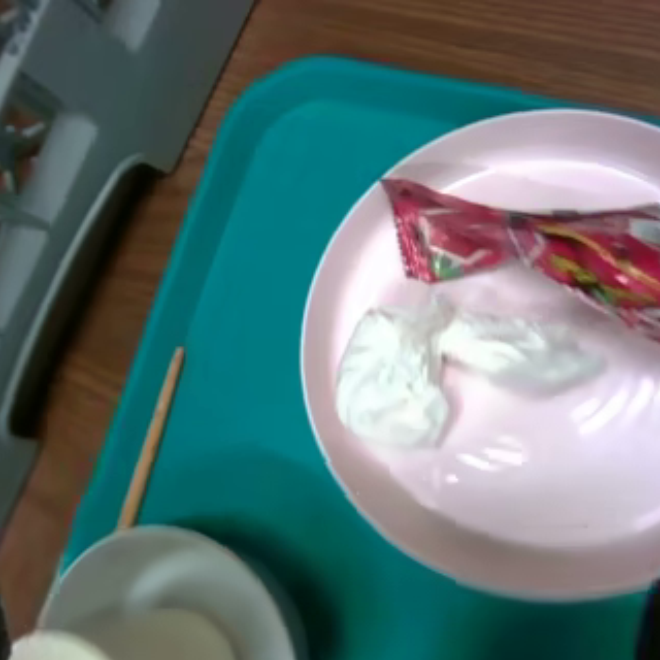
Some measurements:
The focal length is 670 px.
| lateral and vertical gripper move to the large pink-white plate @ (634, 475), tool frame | 11.7 centimetres to the right, then 6.8 centimetres down |
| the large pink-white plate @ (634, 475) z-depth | 24.8 centimetres |
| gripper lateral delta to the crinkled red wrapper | 8.9 centimetres to the right |
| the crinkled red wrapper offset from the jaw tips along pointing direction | 16.3 centimetres |
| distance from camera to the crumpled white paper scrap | 27.2 centimetres |
